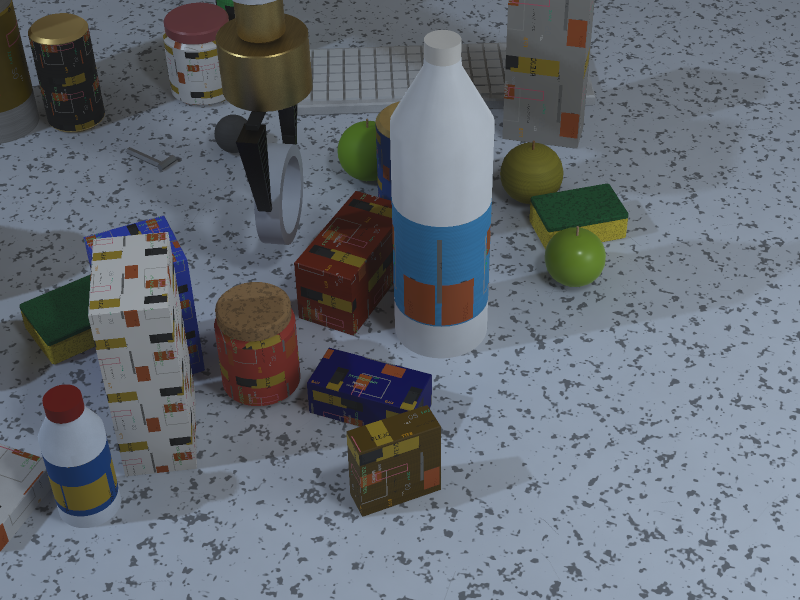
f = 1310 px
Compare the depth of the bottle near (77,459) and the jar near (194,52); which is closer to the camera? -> The bottle.
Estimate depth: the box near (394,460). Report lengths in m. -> Around 1.05 m.
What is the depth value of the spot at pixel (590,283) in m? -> Around 1.30 m.
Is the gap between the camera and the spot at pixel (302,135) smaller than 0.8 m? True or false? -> False.
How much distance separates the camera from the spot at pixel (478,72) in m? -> Around 1.57 m.
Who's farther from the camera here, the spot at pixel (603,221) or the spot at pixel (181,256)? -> The spot at pixel (603,221).
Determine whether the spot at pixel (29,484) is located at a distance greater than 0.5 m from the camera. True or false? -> True.
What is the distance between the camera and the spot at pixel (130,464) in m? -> Around 1.11 m.
